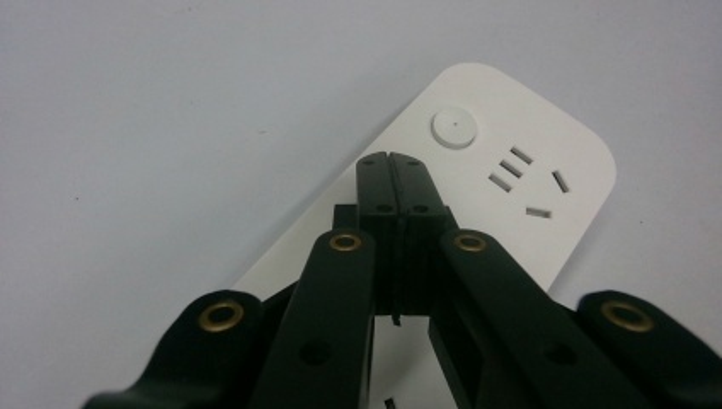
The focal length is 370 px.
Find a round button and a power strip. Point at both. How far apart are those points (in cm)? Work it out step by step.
Round button: at (455, 128), depth ≈ 12.3 cm
Power strip: at (518, 212), depth ≈ 11.4 cm
Gap in the image plane ≈ 3.3 cm
Depth gap = 12.3 - 11.4 = 0.9 cm
Distance = √(gap in the image plane² + depth gap²) = √(3.3² + 0.9²) = 3.4 cm
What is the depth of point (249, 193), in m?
0.145
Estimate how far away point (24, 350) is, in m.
0.122
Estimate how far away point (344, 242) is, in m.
0.076
